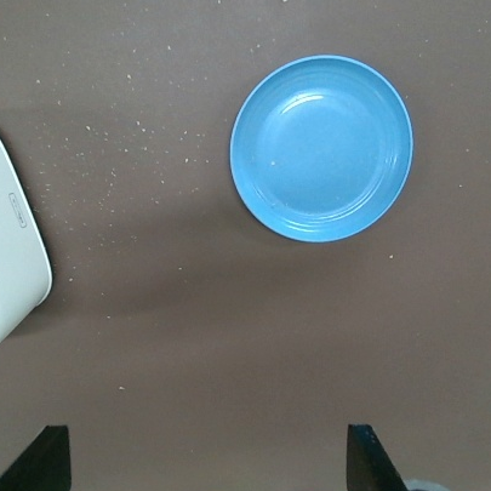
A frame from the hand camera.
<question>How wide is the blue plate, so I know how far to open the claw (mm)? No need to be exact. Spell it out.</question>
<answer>one hundred ninety-six millimetres</answer>
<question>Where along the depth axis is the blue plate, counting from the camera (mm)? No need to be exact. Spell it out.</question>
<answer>five hundred sixteen millimetres</answer>
